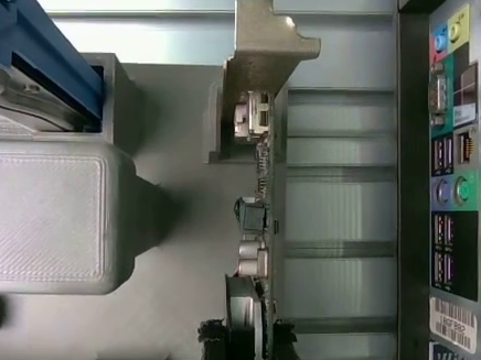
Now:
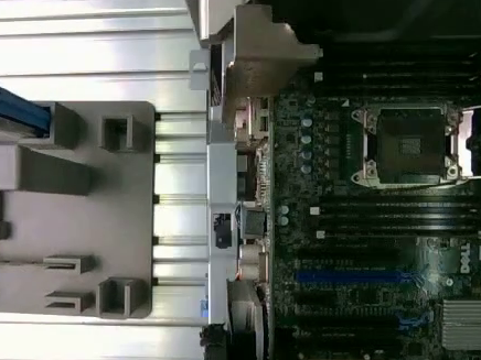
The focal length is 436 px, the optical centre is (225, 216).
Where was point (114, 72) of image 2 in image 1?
[209, 13]
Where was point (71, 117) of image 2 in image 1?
[132, 94]
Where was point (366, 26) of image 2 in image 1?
out of view
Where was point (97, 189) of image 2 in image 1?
[179, 234]
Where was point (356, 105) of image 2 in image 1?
out of view
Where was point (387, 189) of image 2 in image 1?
out of view
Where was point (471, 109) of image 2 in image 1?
out of view
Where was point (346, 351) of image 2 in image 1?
out of view
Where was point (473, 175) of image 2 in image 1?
out of view
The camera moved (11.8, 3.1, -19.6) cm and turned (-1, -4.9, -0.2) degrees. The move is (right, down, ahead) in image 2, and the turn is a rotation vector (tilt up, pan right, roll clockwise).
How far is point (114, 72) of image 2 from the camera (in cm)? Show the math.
Match in image 1: (209, 13)
Lens distortion: small
Without the rotation = (209, 13) rotated by (1, 4.9, 0.2) degrees = (247, 4)
Parallax in x = 247 − 114 = 133 px
Pixels from centre = 247 − 225 = 22 px
Depth = (focal length × move right − pixels from centre × move ahead) ÷ parallax = (436 × 11.8 − 22 × (-19.6)) ÷ 133 = (5144.8 − (-431.2)) ÷ 133 = 5576 ÷ 133 = 41.9 cm
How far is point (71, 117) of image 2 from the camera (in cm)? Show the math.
Match in image 1: (132, 94)
Lens distortion: small
Without the rotation = (132, 94) rotated by (1, 4.9, 0.2) degrees = (170, 87)
Parallax in x = 170 − 71 = 99 px
Pixels from centre = 170 − 225 = -55 px
Depth = (focal length × move right − pixels from centre × move ahead) ÷ parallax = (436 × 11.8 − (-55) × (-19.6)) ÷ 99 = (5144.8 − 1078) ÷ 99 = 4066.8 ÷ 99 = 41.1 cm
